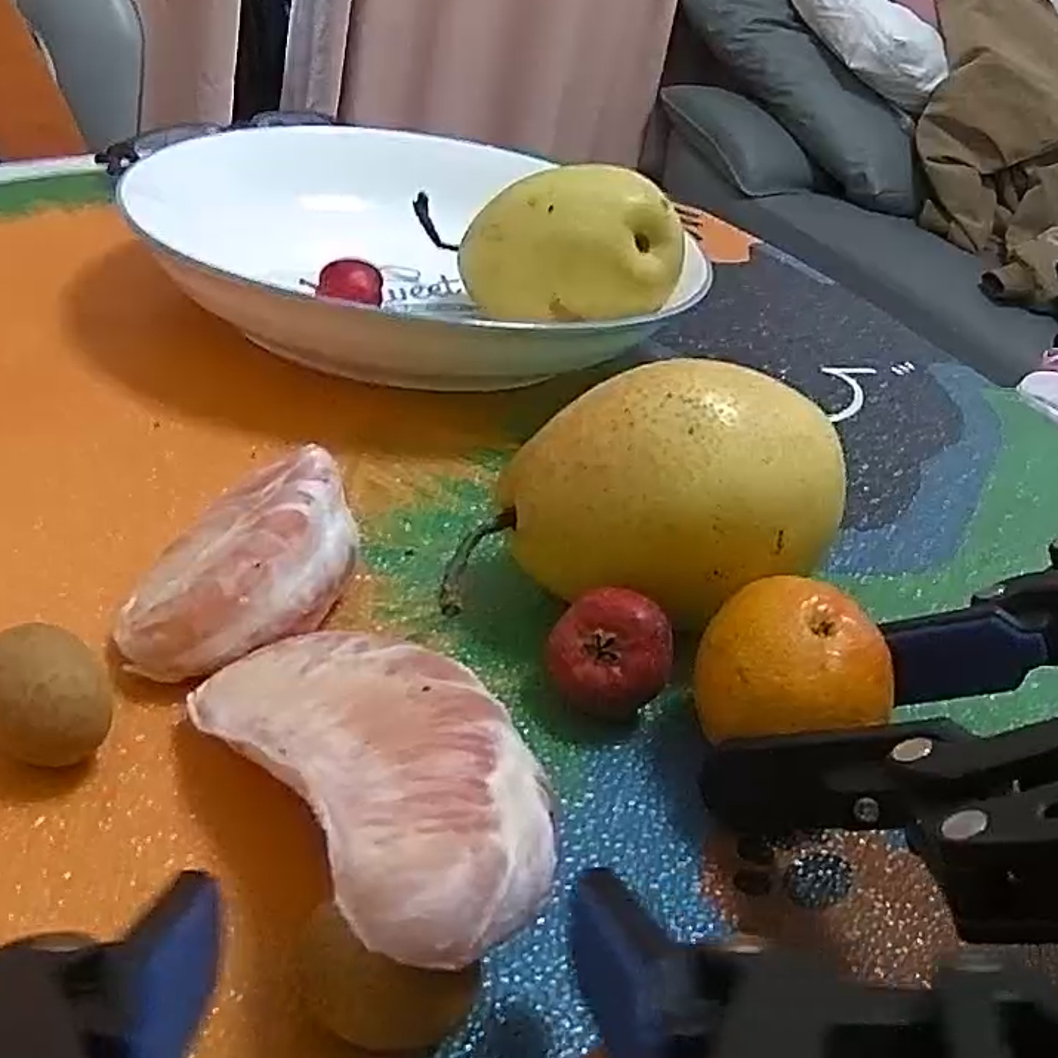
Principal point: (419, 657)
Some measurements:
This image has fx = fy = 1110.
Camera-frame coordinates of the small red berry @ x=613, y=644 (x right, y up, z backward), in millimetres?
43, -2, -216
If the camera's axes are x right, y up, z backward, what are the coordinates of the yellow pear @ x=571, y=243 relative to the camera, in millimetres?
52, 116, -309
